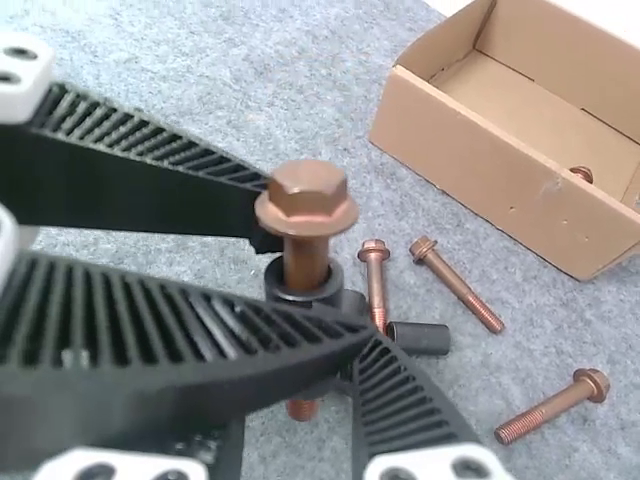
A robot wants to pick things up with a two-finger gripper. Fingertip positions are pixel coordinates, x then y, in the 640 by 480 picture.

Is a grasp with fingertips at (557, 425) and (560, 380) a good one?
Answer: No

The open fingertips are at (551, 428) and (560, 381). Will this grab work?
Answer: No

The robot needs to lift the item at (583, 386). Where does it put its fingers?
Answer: [[531, 380], [565, 438]]

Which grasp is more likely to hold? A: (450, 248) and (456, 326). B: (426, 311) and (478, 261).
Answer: B

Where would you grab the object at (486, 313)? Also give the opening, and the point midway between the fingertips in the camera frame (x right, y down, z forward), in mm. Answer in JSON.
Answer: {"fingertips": [[440, 302], [467, 272]], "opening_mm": 32, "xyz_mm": [81, 30, 293]}

